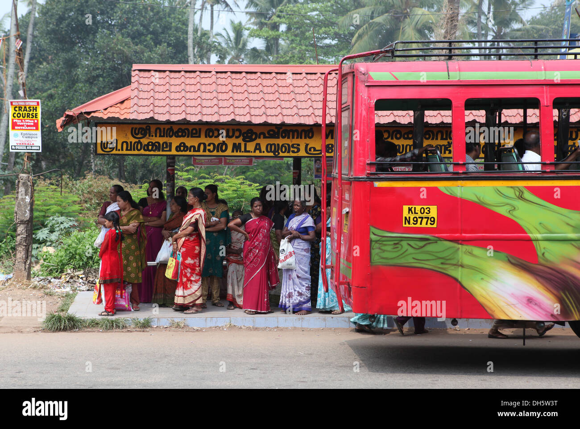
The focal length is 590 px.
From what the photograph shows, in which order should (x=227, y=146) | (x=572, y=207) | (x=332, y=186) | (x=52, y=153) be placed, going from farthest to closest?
(x=52, y=153) → (x=227, y=146) → (x=332, y=186) → (x=572, y=207)

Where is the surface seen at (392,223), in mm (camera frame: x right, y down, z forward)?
(997, 87, 5719)

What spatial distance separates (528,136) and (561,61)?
30.7 inches

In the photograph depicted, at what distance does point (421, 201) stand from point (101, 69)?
23.5 m

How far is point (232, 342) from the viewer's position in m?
7.46

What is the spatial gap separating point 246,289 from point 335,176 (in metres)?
2.78

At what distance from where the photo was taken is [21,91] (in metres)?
10.6

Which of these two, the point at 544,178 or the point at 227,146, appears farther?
the point at 227,146

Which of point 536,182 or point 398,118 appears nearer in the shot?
point 536,182

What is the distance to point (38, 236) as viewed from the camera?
1405 centimetres

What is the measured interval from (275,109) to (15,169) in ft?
58.3

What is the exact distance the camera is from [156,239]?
970 cm

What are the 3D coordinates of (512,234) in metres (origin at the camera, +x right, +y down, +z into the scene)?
(2.14, 0.19, 5.64)

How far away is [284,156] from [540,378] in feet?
15.8

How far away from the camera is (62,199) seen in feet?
51.9

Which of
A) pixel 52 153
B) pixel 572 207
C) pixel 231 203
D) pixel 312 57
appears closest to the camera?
pixel 572 207

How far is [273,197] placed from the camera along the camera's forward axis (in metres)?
10.2

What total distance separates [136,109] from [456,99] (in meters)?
5.04

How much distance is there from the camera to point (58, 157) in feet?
83.1

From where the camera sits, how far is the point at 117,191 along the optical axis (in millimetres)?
9531

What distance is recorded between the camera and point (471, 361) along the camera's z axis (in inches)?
260

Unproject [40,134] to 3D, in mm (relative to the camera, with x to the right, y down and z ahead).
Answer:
(-4284, -1371, 10078)

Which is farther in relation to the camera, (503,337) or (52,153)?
(52,153)
